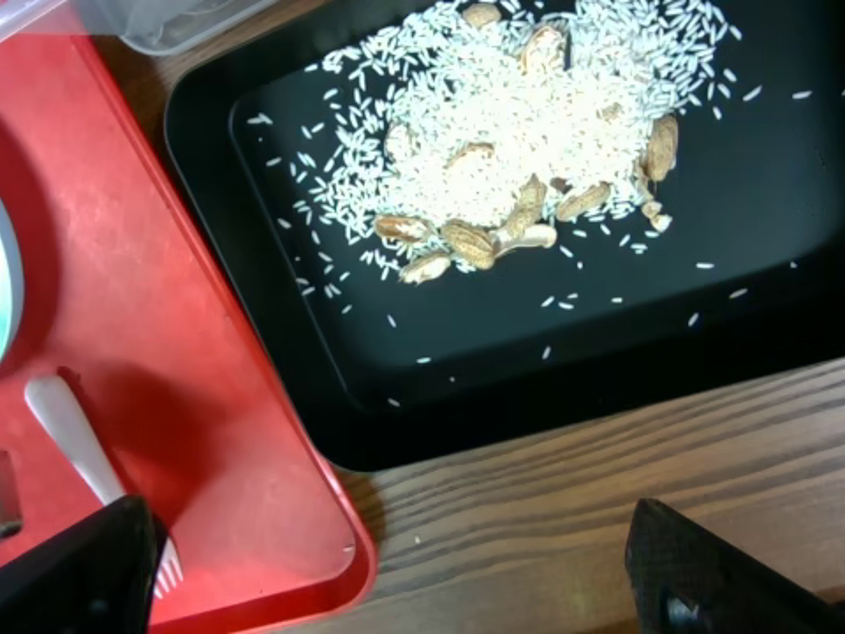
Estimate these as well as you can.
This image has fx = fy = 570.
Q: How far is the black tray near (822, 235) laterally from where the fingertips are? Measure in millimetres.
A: 181 millimetres to the right
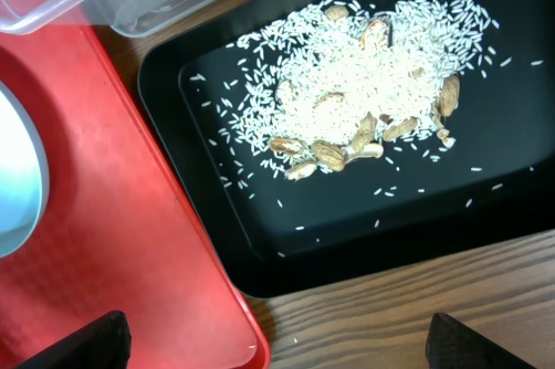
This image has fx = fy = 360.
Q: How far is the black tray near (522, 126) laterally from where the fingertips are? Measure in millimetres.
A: 161 millimetres to the right
